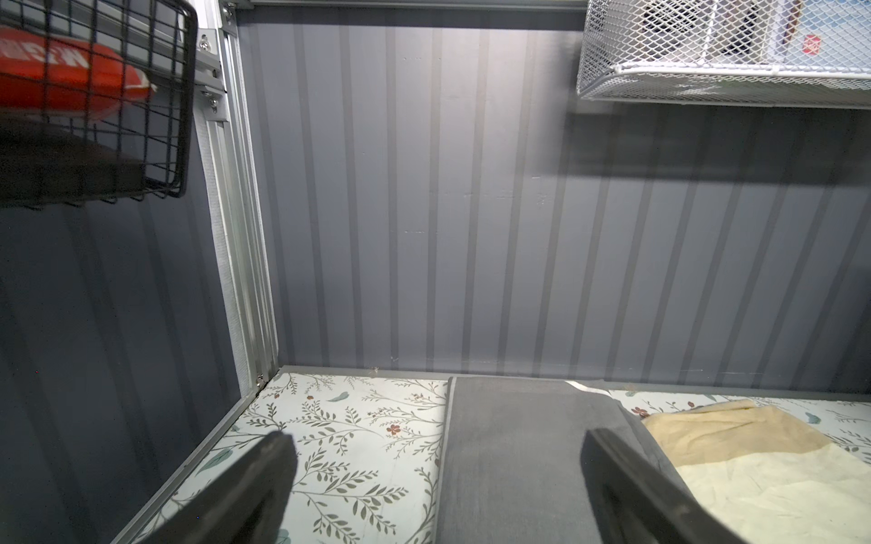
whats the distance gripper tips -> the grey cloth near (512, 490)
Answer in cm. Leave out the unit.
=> 22.3
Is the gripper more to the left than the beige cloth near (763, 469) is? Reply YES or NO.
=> YES
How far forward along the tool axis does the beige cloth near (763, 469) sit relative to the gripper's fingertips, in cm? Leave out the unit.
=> 12.5
